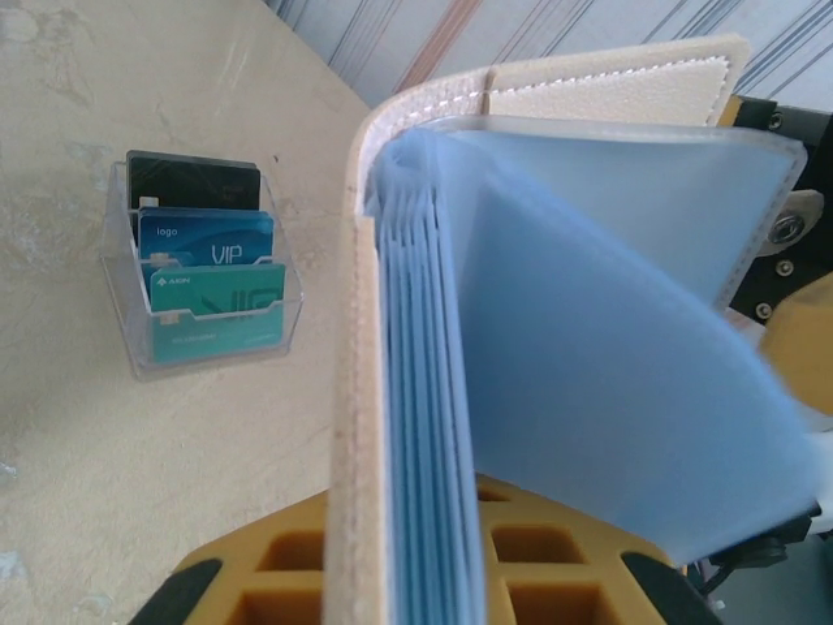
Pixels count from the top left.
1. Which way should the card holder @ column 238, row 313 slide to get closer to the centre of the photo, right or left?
right
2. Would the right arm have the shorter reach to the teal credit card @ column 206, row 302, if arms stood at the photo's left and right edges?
no
